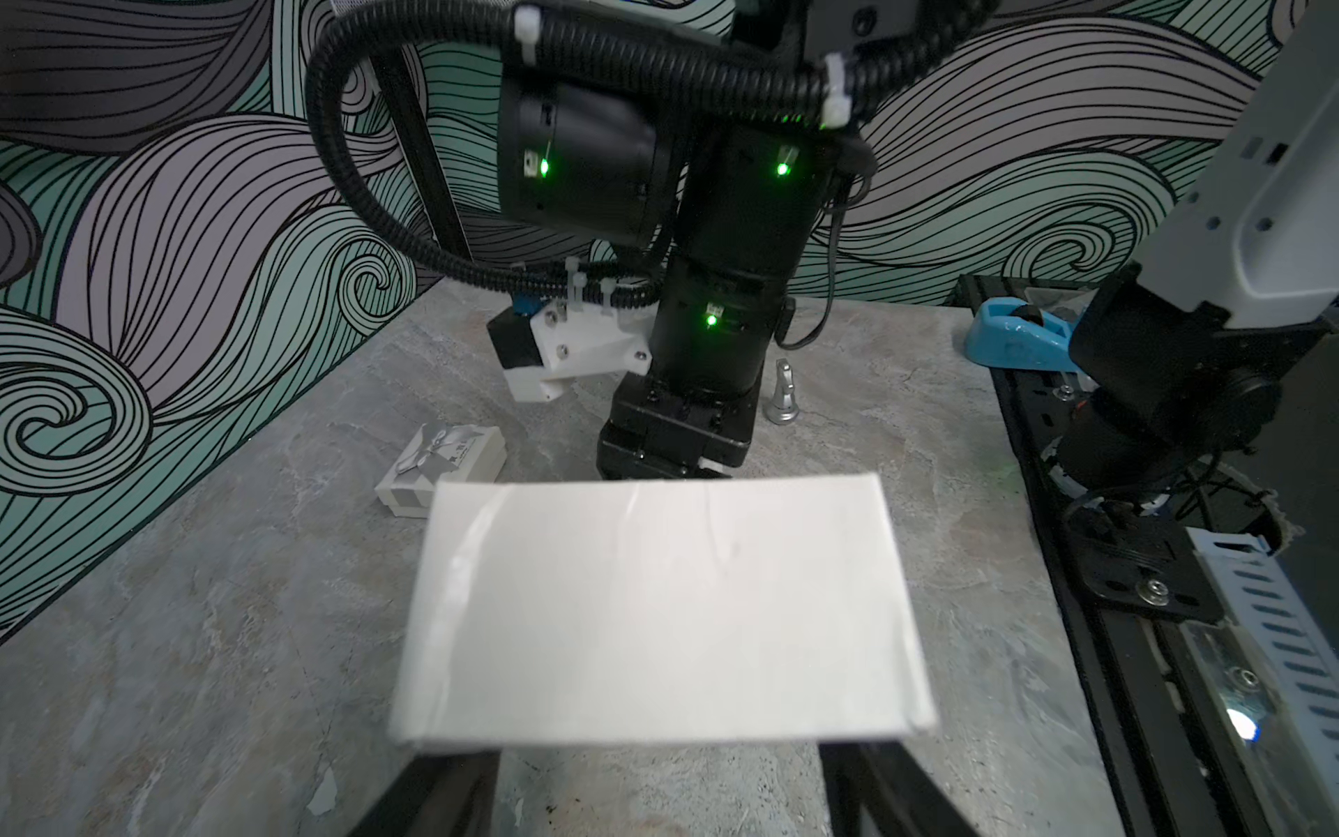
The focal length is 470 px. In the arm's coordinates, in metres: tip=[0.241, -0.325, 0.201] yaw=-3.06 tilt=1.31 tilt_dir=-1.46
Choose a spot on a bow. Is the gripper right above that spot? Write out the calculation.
Bow: at (441, 466)
Spot straight below the gripper: (661, 692)
Offset right in the picture ≈ -0.192 m
Offset up in the picture ≈ 0.219 m
Picture right, in the arm's axes = (cos(yaw), sin(yaw)) = (cos(-3.06), sin(-3.06)) = (-0.997, -0.082)
Picture up, in the arm's axes = (-sin(yaw), cos(yaw)) = (0.082, -0.997)
Move = offset right × picture right + offset up × picture up = -0.192 × (-0.997, -0.082) + 0.219 × (0.082, -0.997) = (0.209, -0.203) m
Target = tip + move = (0.241, -0.325) + (0.209, -0.203) = (0.450, -0.528) m
Length of the move = √(0.209² + (-0.203)²) = 0.291 m
Lined up (within 0.02 m)? 0.291 ≥ 0.02, so no
